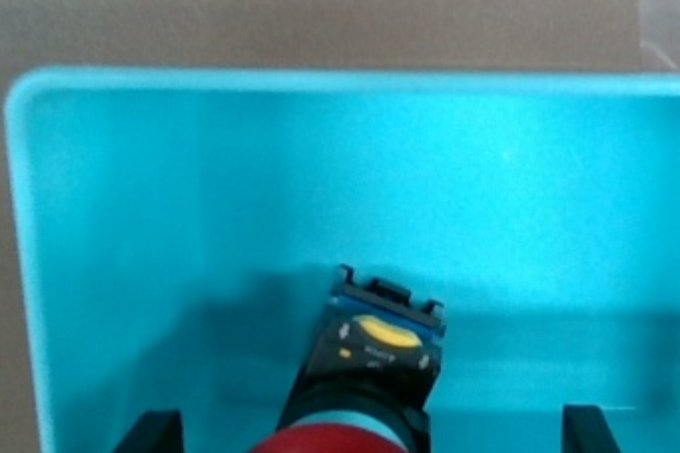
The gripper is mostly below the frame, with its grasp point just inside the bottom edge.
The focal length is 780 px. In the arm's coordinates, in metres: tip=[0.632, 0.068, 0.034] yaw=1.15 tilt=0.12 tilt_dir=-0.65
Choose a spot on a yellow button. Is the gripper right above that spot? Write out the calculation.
Yellow button: pixel (387, 334)
Where the gripper would land: (374, 436)
Offset right in the image: about 0.004 m
Offset up in the image: about 0.021 m
Image right, in the arm's axes = (cos(yaw), sin(yaw)) = (cos(1.15), sin(1.15)) = (0.408, 0.913)
Image up, in the arm's axes = (-sin(yaw), cos(yaw)) = (-0.913, 0.408)
Move = offset right * image right + offset up * image up = 0.004 * (0.408, 0.913) + 0.021 * (-0.913, 0.408) = (-0.018, 0.012) m
New position = tip + move = (0.632, 0.068) + (-0.018, 0.012) = (0.614, 0.080) m
Length of the move = sqrt((-0.018)^2 + 0.012^2) = 0.022 m
Lined up (within 0.02 m)? 0.022 >= 0.02, so no
